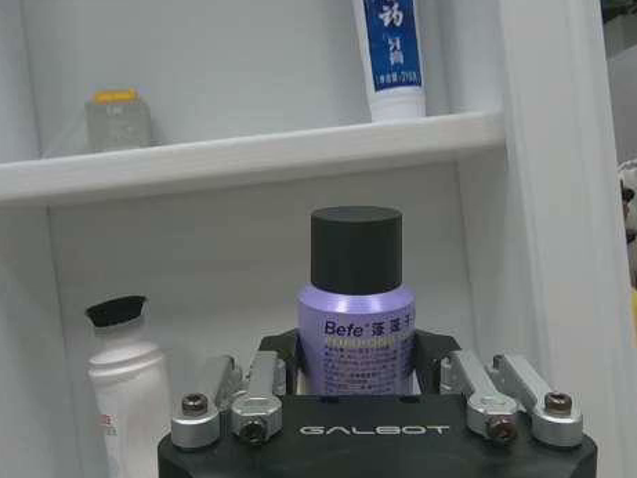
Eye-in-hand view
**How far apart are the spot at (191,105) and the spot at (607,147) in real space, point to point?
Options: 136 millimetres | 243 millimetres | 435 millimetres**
243 millimetres

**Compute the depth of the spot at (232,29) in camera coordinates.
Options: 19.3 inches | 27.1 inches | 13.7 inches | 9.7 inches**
13.7 inches

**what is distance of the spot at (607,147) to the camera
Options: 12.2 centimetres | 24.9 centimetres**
24.9 centimetres

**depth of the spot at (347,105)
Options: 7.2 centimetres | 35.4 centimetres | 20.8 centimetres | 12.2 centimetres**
35.4 centimetres

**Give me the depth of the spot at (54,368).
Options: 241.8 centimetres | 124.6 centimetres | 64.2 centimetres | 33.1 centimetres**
33.1 centimetres

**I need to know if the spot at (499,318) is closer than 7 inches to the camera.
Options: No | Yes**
No

